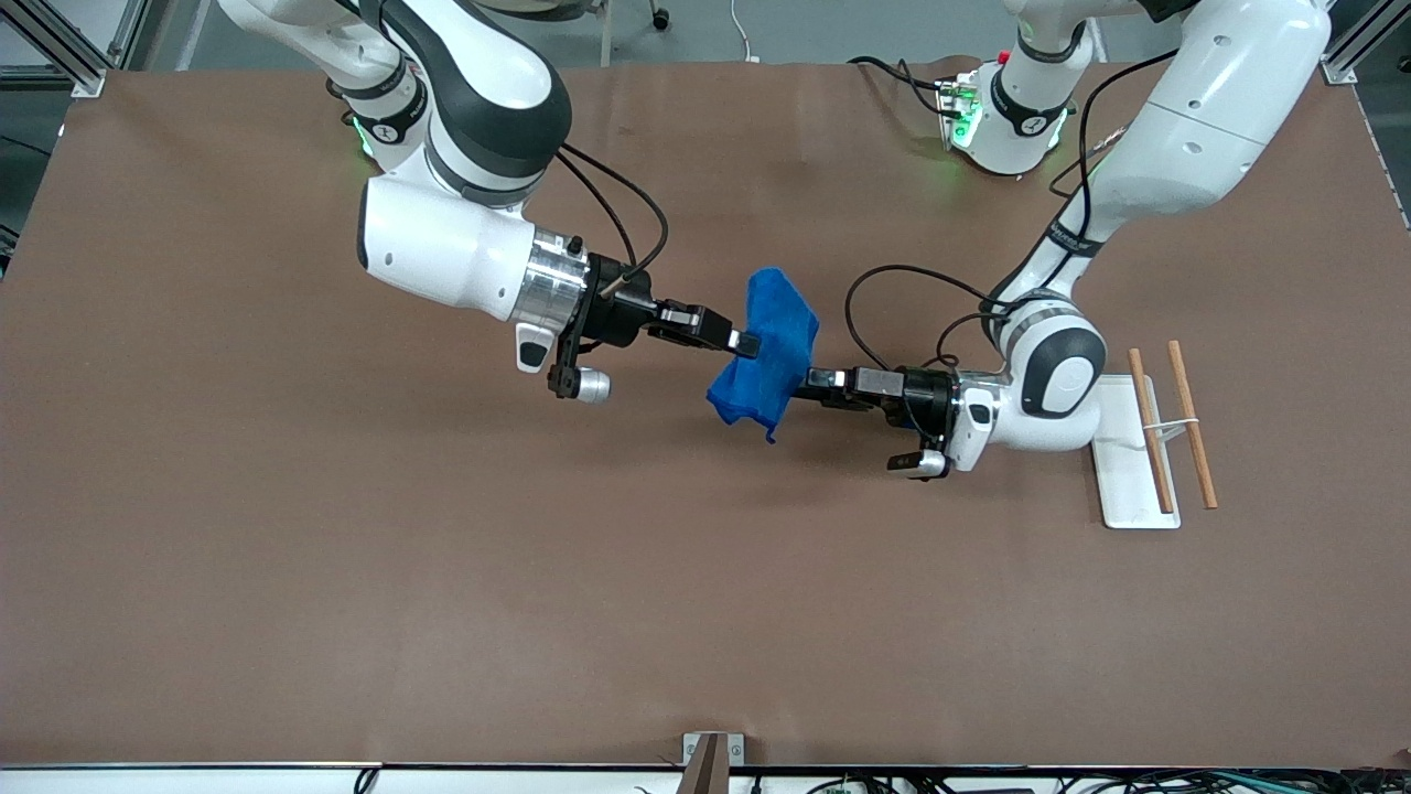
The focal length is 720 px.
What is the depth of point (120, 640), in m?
1.027
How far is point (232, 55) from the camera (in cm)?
253.4
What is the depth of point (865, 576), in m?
1.043
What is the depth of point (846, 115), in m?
1.338
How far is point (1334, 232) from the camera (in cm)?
124.2
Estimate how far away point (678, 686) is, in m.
0.999
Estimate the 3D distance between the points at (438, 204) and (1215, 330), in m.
1.210
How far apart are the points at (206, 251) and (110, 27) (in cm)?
192.4
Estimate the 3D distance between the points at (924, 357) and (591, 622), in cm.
65.9
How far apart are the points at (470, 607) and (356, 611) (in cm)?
16.4
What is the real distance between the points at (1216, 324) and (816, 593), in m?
0.798
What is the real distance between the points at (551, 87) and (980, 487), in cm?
84.6
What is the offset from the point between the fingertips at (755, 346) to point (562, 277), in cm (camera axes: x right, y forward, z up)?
-16.7, -12.0, 4.9
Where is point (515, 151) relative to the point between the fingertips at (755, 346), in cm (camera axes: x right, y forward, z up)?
-19.0, -18.4, 13.1
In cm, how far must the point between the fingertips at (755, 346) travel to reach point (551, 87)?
30.2
